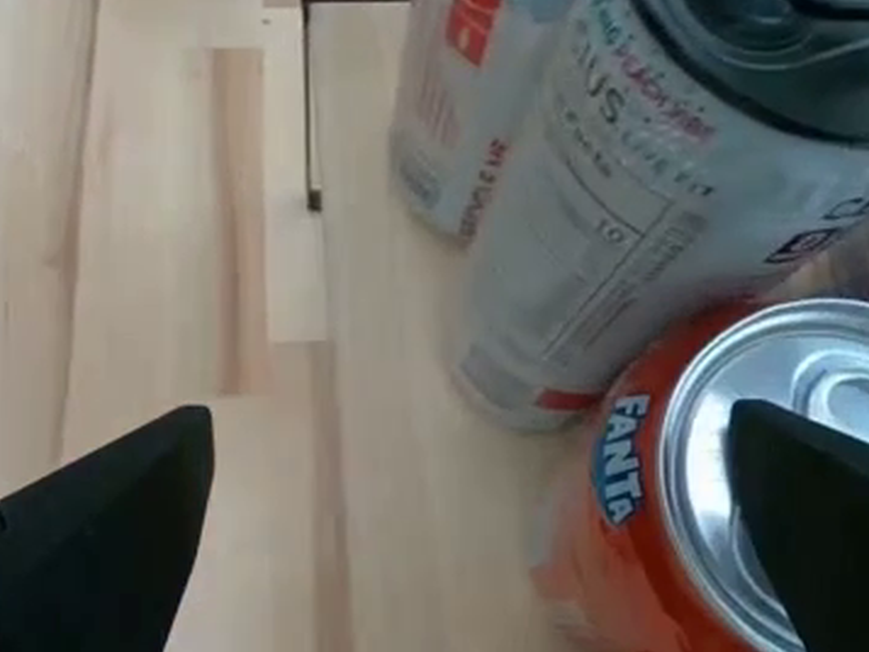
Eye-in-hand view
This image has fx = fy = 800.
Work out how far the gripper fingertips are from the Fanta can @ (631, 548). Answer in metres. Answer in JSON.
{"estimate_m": 0.030}
